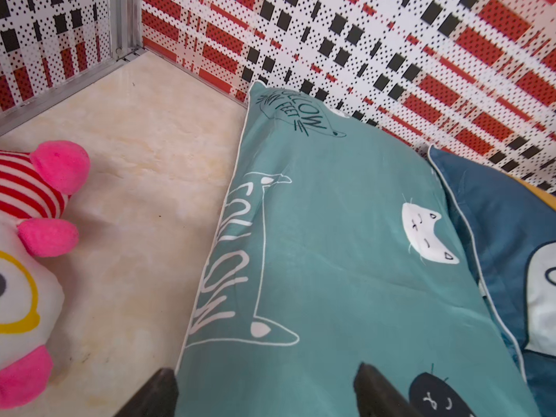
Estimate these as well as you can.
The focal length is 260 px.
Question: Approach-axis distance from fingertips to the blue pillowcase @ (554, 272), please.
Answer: ~7.5 inches

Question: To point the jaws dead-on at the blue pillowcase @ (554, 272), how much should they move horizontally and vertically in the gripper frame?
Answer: 13.5 inches to the right, 3.5 inches down

